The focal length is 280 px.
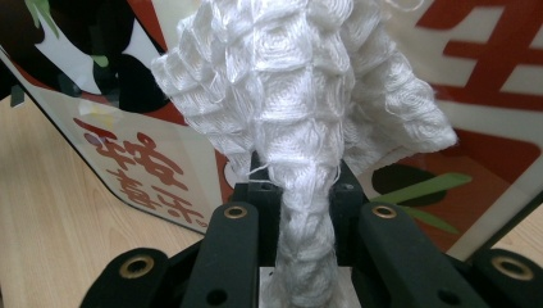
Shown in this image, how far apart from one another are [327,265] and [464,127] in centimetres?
6.0

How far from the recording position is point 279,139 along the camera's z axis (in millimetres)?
75

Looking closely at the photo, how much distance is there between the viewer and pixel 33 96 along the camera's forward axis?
0.201m

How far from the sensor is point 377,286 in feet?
0.212

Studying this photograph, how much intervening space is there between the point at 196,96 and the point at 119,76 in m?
0.075

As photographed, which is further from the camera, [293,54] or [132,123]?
[132,123]

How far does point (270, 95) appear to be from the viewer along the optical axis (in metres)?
0.072

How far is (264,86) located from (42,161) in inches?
16.38

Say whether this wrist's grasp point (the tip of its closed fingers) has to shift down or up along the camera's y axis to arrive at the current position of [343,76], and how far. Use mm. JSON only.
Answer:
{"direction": "up", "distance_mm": 27}

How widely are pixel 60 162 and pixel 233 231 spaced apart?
1.281 ft

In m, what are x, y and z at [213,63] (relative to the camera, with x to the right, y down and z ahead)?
(-0.017, -0.027, 0.084)

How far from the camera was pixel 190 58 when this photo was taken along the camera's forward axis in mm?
86

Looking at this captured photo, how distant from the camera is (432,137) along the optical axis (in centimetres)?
8.3

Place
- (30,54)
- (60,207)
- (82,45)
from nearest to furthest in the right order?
(82,45) → (30,54) → (60,207)

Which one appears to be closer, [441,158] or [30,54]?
[441,158]

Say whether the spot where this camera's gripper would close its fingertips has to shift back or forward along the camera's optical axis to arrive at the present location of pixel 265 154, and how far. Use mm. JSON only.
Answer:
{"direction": "back", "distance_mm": 35}

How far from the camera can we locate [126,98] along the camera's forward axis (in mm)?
156

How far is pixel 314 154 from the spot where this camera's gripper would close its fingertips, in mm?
39

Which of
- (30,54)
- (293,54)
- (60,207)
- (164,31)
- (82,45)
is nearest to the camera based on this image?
(293,54)

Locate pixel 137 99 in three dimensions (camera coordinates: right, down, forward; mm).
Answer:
(-73, -30, 152)

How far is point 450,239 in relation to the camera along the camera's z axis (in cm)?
14.2

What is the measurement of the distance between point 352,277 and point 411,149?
0.149ft

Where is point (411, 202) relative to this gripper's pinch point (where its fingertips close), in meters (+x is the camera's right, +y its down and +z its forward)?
(0.052, 0.014, 0.007)

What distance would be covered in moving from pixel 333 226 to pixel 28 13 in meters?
0.175

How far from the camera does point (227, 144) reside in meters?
0.106

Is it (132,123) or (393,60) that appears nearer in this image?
(393,60)

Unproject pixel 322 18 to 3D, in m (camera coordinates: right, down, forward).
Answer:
(0.012, -0.033, 0.067)
